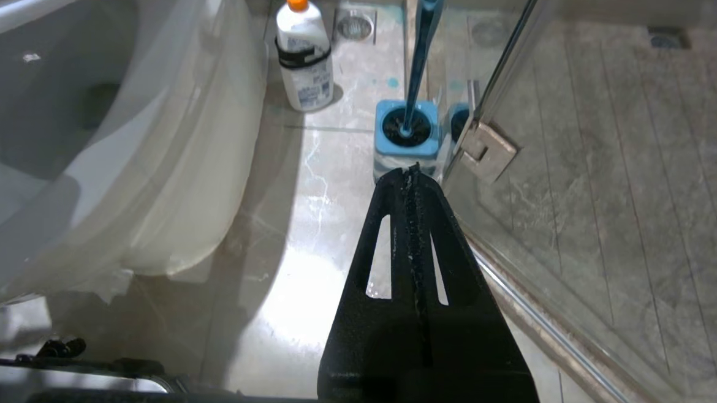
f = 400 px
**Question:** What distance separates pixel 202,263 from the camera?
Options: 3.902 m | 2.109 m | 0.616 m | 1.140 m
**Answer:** 0.616 m

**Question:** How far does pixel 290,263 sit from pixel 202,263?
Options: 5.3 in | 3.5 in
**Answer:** 5.3 in

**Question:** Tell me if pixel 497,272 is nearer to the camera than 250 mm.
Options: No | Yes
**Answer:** No

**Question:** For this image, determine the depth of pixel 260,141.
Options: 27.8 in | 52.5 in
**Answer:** 27.8 in

